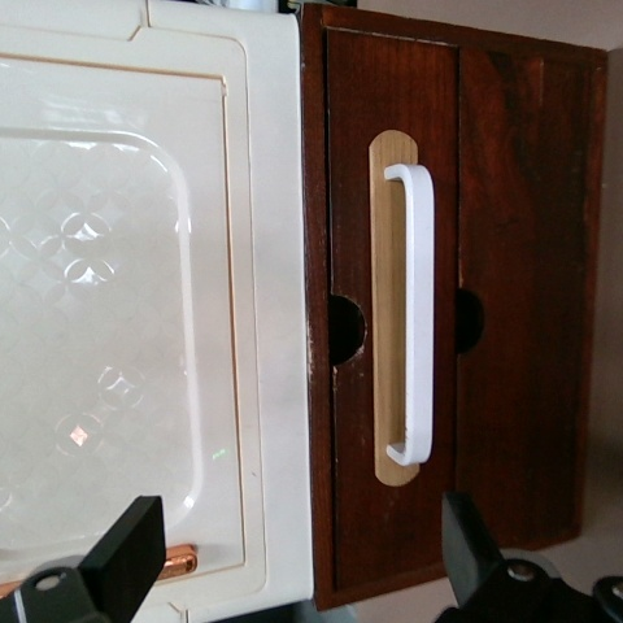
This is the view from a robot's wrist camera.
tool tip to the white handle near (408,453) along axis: 10.8 cm.
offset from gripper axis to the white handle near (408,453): 5.3 cm to the right / 4.1 cm down.
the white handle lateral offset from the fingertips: 5.3 cm to the right.
